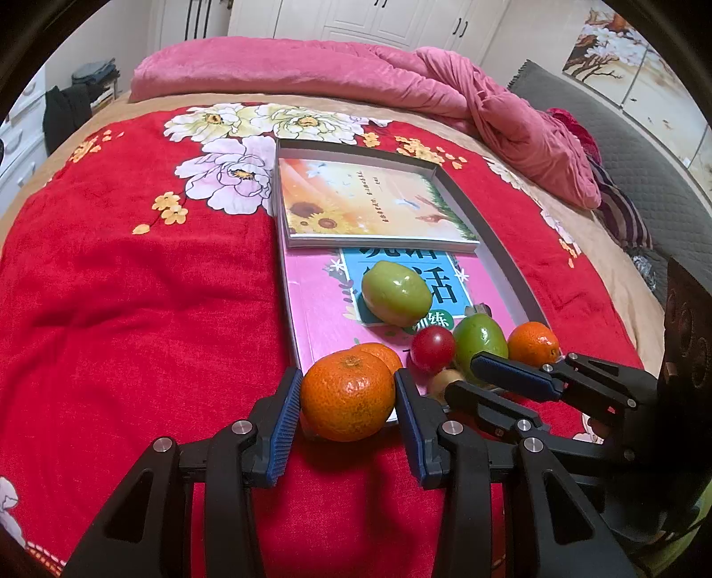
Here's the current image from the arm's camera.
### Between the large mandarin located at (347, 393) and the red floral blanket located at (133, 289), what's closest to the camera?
large mandarin

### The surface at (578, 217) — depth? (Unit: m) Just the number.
0.580

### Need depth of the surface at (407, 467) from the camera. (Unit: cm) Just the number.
14.5

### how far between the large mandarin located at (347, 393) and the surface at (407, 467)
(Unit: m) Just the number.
0.089

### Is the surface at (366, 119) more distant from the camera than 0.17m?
yes

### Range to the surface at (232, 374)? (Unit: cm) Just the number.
15.0

